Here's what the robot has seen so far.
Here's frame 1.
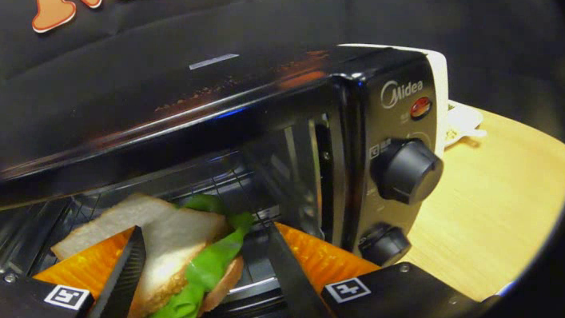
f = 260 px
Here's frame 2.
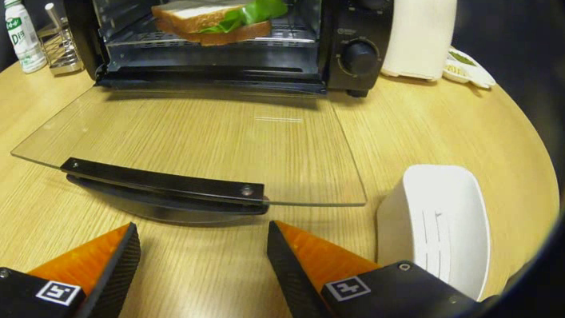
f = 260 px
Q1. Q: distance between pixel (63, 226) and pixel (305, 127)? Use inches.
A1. around 8.9 inches

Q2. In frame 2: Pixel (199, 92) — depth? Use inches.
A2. around 10.3 inches

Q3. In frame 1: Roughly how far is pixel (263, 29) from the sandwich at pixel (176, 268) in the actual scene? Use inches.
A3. around 20.2 inches

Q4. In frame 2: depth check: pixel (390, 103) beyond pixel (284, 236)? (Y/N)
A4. Y

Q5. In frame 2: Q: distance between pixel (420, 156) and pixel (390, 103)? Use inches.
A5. around 3.4 inches

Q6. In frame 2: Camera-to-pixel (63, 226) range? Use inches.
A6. around 5.4 inches

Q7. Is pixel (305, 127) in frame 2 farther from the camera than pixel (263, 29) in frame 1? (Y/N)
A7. N

